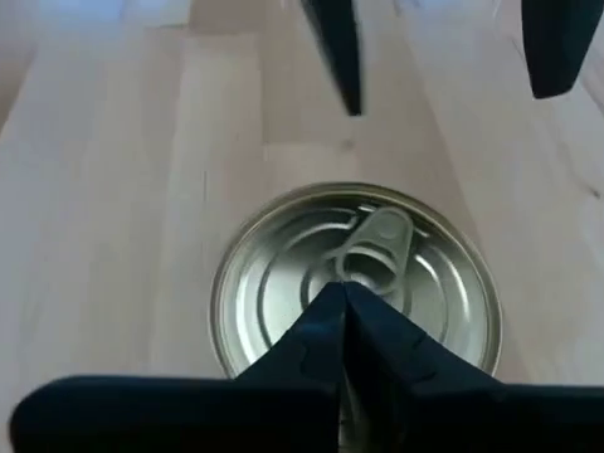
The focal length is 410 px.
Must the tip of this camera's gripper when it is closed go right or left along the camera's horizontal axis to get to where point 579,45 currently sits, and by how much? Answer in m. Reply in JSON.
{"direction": "right", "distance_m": 0.057}

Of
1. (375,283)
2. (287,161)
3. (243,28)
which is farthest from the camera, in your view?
(243,28)

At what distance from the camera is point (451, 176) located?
0.202 metres

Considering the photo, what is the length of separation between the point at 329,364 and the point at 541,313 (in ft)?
0.455

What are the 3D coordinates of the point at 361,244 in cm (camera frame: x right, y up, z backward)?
(1.9, -0.6, -13.2)

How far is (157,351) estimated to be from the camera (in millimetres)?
157

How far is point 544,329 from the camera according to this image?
160 millimetres

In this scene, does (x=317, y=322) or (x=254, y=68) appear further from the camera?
(x=254, y=68)

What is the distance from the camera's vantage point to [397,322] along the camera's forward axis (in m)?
0.078

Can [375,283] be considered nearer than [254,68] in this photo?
Yes

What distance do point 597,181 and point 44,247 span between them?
0.265m

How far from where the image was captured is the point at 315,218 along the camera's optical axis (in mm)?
136

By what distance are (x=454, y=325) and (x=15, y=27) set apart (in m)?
0.330

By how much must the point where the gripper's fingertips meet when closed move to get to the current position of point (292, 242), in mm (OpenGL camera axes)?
(-14, 15, -25)

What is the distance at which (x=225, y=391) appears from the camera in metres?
0.034

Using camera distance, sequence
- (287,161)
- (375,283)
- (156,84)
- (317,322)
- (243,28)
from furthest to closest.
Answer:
1. (243,28)
2. (156,84)
3. (287,161)
4. (375,283)
5. (317,322)

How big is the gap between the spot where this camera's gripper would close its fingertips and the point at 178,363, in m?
0.081

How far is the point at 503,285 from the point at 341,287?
0.340ft

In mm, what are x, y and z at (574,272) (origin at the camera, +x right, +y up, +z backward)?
(117, -20, -173)

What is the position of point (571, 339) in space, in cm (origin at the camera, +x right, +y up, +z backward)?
(10.6, -4.4, -15.8)

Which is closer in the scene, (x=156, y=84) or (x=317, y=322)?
(x=317, y=322)

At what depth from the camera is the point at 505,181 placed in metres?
0.200

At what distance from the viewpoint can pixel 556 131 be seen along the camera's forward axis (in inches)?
8.60

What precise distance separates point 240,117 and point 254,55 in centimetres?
5.6

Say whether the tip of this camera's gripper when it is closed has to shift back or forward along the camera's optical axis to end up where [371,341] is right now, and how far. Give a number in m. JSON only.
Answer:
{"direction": "back", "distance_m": 0.033}

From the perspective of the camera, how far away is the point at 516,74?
24.5cm

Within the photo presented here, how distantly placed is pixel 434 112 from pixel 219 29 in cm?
15.3
